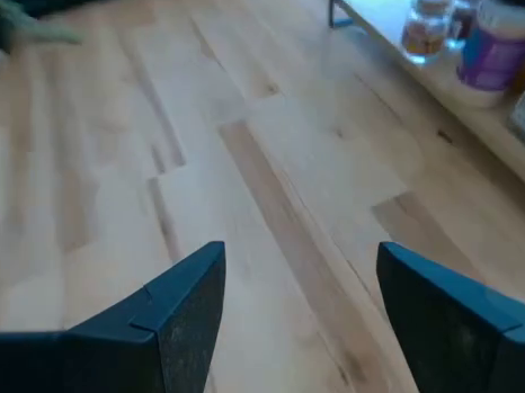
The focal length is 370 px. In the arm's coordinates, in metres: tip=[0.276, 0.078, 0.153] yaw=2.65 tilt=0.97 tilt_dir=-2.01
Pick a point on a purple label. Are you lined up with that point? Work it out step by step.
Purple label: pixel (494, 55)
Spot straight below the gripper: (304, 365)
Error right in the picture ~ 0.157 m
Error up in the picture ~ 0.202 m
Picture right, in the arm's axes = (cos(yaw), sin(yaw)) = (cos(2.65), sin(2.65)) = (-0.882, 0.472)
Picture up, in the arm's axes = (-sin(yaw), cos(yaw)) = (-0.472, -0.882)
Move = error right * picture right + error up * picture up = 0.157 * (-0.882, 0.472) + 0.202 * (-0.472, -0.882) = (-0.234, -0.104) m
Goal = tip + move = (0.276, 0.078) + (-0.234, -0.104) = (0.042, -0.026) m
Length of the move = sqrt((-0.234)**2 + (-0.104)**2) = 0.256 m
Lined up (within 0.02 m)? 0.256 >= 0.02, so no
